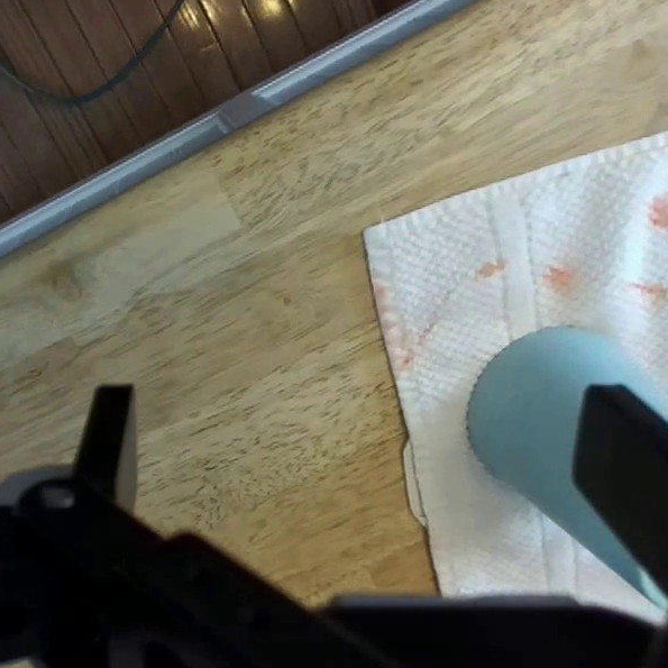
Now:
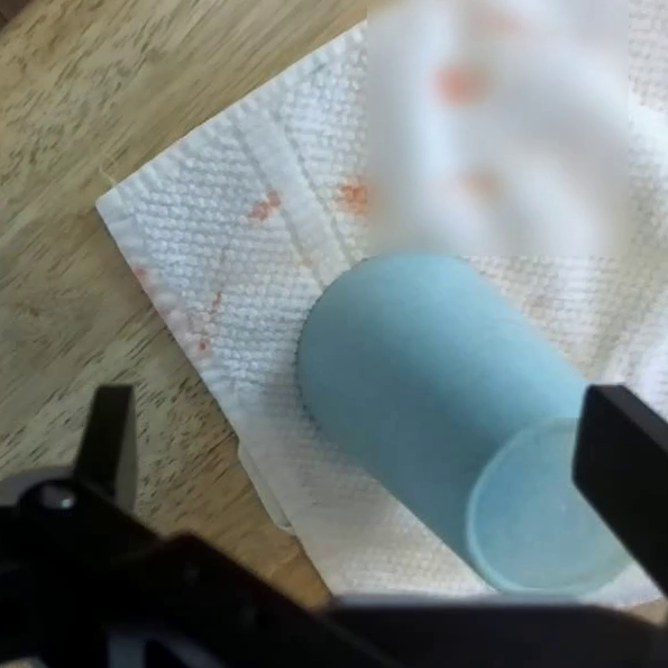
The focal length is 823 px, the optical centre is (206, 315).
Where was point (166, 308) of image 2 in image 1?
[389, 324]
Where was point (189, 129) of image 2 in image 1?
[452, 194]
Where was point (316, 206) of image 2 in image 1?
[528, 277]
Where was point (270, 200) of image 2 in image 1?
[497, 264]
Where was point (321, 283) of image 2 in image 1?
[511, 336]
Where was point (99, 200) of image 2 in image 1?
[368, 229]
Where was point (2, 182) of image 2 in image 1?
[299, 196]
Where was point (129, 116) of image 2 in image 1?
[412, 172]
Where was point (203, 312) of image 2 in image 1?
[415, 335]
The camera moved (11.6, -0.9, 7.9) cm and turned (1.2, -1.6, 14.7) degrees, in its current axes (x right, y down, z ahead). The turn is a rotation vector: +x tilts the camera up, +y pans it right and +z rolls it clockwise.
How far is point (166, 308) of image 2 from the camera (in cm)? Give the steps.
Match in image 1: (389, 324)
Lens distortion: small
Without the rotation = (389, 324) rotated by (-1.2, 1.6, -14.7) degrees = (411, 291)
Disparity in x = 411 − 166 = 245 px
Pixels from centre = 411 − 206 = 205 px
Depth = (focal length × move right − pixels from centre × move ahead) / disparity = (823 × 11.6 − 205 × 7.9) / 245 = (9546.8 − 1619.5) / 245 = 7927.3 / 245 = 32.4 cm
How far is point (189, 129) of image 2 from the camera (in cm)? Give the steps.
Match in image 1: (452, 194)
Lens distortion: small
Without the rotation = (452, 194) rotated by (-1.2, 1.6, -14.7) degrees = (439, 149)
Disparity in x = 439 − 189 = 250 px
Pixels from centre = 439 − 206 = 233 px
Depth = (focal length × move right − pixels from centre × move ahead) / disparity = (823 × 11.6 − 233 × 7.9) / 250 = (9546.8 − 1840.7) / 250 = 7706.1 / 250 = 30.8 cm
